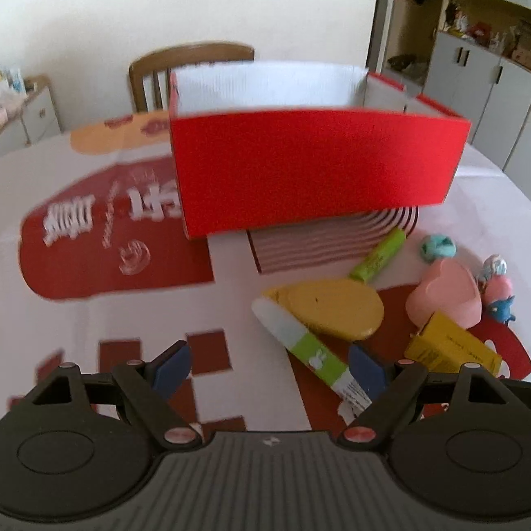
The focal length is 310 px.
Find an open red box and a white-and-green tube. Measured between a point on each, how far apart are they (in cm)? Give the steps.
Open red box: pixel (315, 163), depth ~ 22.4 cm
White-and-green tube: pixel (302, 347), depth ~ 18.9 cm
Offset across the image ~ 13.2 cm
Depth offset = 22.4 - 18.9 = 3.5 cm
Straight-line distance = sqrt(offset across the image**2 + depth offset**2) = sqrt(13.2**2 + 3.5**2) = 13.7 cm
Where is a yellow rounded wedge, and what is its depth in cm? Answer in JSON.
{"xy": [327, 309], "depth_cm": 21.3}
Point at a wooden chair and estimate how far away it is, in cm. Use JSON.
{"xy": [192, 61], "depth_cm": 87.6}
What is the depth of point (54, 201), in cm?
29.1
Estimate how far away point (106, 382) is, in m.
0.084
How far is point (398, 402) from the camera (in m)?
0.073
